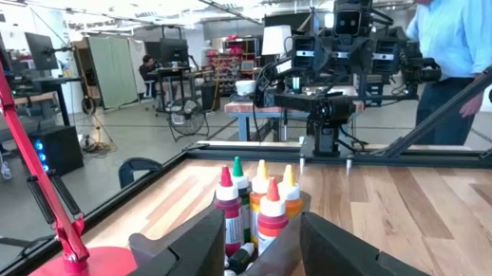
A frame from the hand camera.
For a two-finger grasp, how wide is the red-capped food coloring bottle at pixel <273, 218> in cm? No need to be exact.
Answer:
3 cm
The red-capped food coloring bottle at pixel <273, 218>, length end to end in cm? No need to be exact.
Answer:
7 cm
